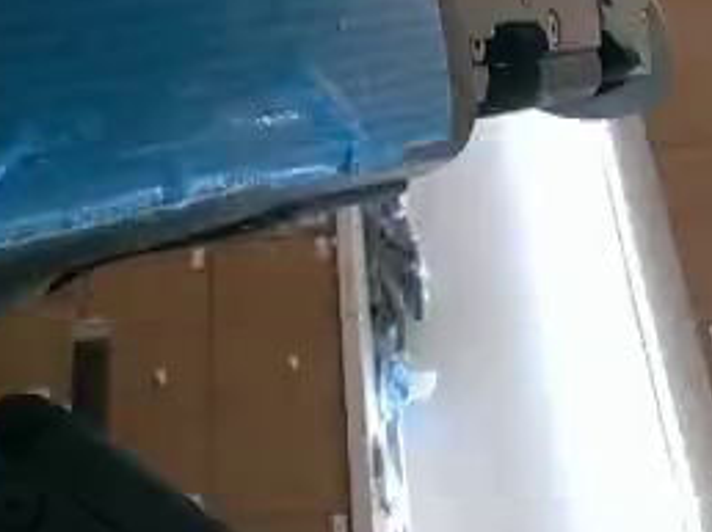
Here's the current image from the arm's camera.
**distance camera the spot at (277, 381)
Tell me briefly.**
Depth: 1.91m.

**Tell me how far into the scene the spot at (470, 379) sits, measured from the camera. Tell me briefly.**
Approximately 2.26m.

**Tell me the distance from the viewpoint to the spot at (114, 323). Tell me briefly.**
1.99m or so.

